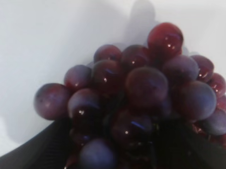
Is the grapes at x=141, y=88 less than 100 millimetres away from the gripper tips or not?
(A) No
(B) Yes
(B)
